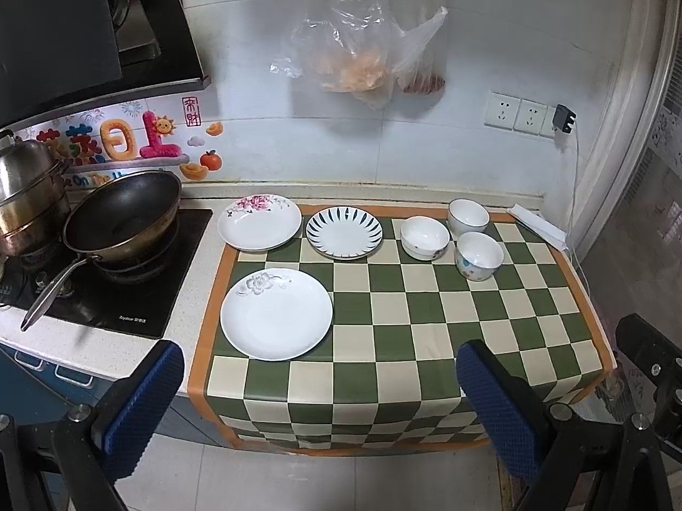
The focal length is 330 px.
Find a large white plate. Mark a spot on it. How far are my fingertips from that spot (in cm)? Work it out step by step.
Where the fingertips would meet: pixel (317, 329), depth ≈ 13.1 cm
Large white plate: pixel (275, 313), depth ≈ 61.6 cm
Forward = object depth − fingertip depth = 61.6 − 13.1 = 48.5 cm
Right of the fingertips ≈ -8.0 cm
Down from the fingertips ≈ 9.9 cm
Distance = √(forward² + right² + down²) = √(48.5² + (-8.0)² + 9.9²) = 50.1 cm
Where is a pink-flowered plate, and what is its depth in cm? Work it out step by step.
Pixel: (259, 221)
Edges: (218, 223), (301, 223)
Span in pixels = 301 − 218 = 83 px
Real span ≈ 20.5 cm
Distance from the camera = focal length × real span ÷ span in pixels = 330 × 20.5 ÷ 83 = 81.5 cm
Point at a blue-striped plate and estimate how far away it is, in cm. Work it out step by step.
Pixel: (344, 232)
Edges: (305, 233), (382, 233)
Span in pixels = 382 − 305 = 77 px
Real span ≈ 17.7 cm
Distance from the camera = focal length × real span ÷ span in pixels = 330 × 17.7 ÷ 77 = 75.9 cm
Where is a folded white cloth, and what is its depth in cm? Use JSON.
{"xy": [538, 226], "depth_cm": 76.9}
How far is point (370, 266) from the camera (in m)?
0.71
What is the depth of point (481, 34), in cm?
55.4
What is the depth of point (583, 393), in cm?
53.8
